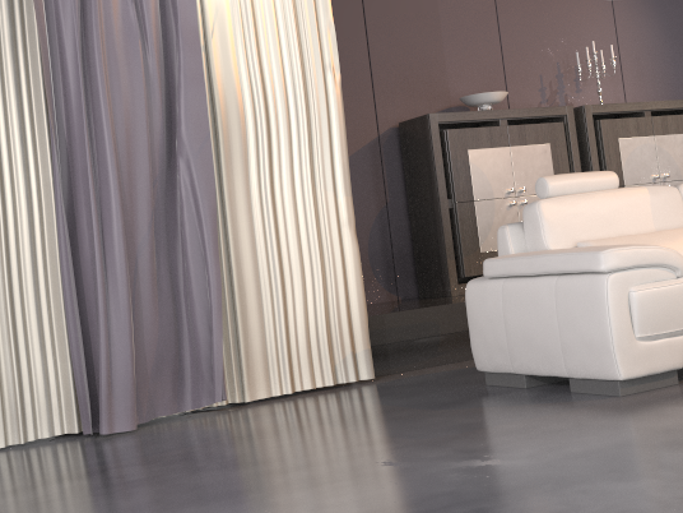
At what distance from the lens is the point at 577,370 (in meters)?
4.23

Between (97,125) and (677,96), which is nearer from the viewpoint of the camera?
(97,125)

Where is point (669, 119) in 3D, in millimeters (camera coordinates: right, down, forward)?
(2174, -907, 7400)

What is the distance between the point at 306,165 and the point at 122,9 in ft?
3.69

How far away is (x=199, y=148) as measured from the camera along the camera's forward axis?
494 cm

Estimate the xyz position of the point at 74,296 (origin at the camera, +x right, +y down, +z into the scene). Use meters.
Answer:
(-1.09, 0.16, 4.66)

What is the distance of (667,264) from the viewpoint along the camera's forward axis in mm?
4147

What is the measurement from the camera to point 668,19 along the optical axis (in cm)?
800

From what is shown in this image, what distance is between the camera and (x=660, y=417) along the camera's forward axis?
3.56 meters

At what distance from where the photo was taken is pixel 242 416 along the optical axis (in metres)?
4.77

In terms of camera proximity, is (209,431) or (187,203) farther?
(187,203)

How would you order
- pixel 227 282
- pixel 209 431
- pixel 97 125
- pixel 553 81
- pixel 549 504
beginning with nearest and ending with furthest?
pixel 549 504 < pixel 209 431 < pixel 97 125 < pixel 227 282 < pixel 553 81

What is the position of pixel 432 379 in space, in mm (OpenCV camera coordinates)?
(420, 563, 5250)

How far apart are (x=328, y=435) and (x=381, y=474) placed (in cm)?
80

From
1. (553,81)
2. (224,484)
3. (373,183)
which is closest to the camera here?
(224,484)

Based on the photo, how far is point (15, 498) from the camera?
3539 millimetres

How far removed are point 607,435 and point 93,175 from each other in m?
2.41

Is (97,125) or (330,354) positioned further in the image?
(330,354)

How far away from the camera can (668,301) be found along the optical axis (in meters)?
4.12

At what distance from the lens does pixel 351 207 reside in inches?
214

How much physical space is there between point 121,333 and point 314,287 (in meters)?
1.01

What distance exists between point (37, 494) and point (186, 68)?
209cm

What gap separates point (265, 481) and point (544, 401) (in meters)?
1.31
